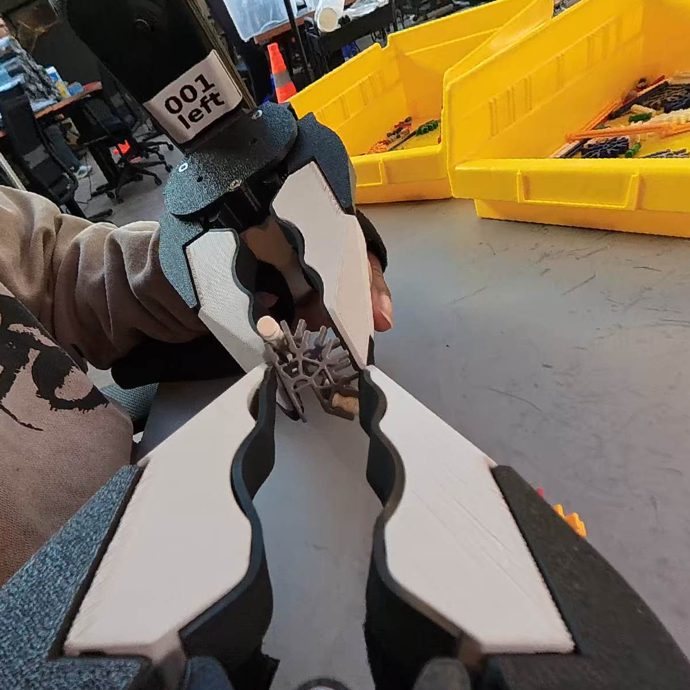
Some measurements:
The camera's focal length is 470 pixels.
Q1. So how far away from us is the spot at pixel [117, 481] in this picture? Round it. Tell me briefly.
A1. That's 0.09 m.

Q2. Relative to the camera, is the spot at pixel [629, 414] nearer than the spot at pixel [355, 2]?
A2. Yes

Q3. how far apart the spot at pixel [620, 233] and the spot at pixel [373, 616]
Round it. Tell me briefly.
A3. About 0.35 m apart.

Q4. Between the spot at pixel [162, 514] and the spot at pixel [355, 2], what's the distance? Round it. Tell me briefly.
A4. I get 2.89 m.

